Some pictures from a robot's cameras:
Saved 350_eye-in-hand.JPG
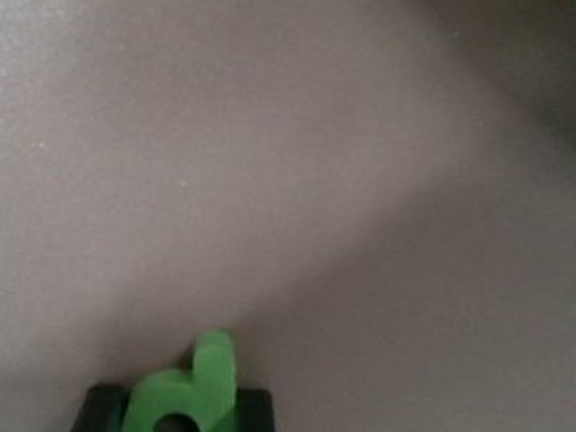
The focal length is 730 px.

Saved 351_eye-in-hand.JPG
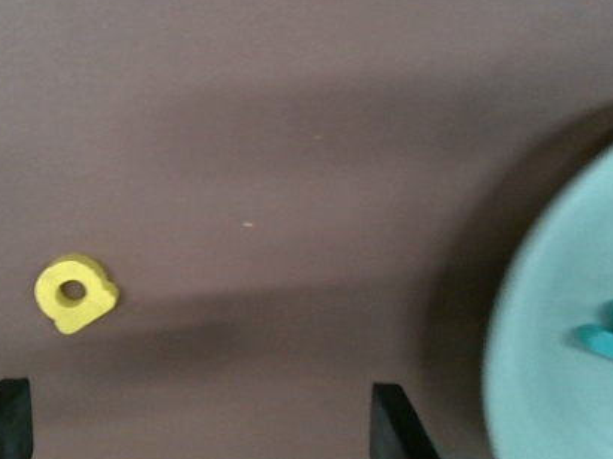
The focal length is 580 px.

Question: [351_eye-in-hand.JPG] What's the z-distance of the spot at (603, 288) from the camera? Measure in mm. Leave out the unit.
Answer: 229

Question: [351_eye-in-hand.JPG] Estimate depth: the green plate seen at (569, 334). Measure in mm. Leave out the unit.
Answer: 232

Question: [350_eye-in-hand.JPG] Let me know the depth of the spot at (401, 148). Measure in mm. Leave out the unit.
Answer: 147

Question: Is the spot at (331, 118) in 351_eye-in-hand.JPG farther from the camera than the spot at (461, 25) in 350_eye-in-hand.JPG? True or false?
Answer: true

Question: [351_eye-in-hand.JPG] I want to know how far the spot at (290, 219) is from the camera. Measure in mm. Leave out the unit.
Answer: 211

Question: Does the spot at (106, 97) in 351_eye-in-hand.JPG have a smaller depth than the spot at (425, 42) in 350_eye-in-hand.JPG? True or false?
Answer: false

